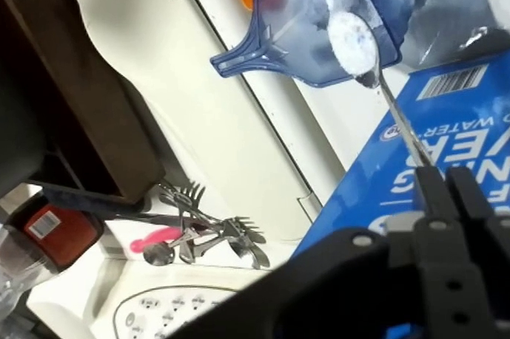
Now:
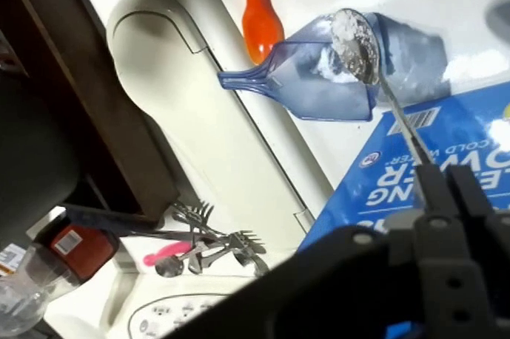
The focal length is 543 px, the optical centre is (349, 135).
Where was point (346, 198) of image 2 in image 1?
[362, 183]
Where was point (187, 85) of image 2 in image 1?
[167, 37]
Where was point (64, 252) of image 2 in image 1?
[40, 236]
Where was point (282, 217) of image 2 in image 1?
[284, 202]
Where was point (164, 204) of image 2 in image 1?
[147, 183]
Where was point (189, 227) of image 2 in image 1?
[178, 211]
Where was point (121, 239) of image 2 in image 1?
[106, 222]
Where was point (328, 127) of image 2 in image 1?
[339, 92]
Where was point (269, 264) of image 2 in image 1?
[269, 256]
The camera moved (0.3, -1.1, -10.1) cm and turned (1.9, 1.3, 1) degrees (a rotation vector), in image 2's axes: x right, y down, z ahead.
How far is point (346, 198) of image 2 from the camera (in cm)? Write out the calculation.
In image 1: (362, 183)
Lens distortion: small
Corrected for the turn = (362, 183) rotated by (-1.9, -1.3, -1) degrees = (351, 201)
Shift in x = 351 - 346 = 5 px, too small to triangulate
Depth ~ 37.0 cm
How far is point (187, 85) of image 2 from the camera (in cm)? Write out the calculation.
In image 1: (167, 37)
Lens distortion: small
Corrected for the turn = (167, 37) rotated by (-1.9, -1.3, -1) degrees = (153, 58)
Shift in x = 153 - 187 = -34 px
Pixels from centre = 153 - 349 = -196 px
Depth = (focal length * move right - pixels from centre * move ahead) / shift = (543 * 0.3 - (-196) * (-10.1)) / (-34) = (162.9 - 1979.6) / (-34) = -1816.7 / (-34) = 53.4 cm
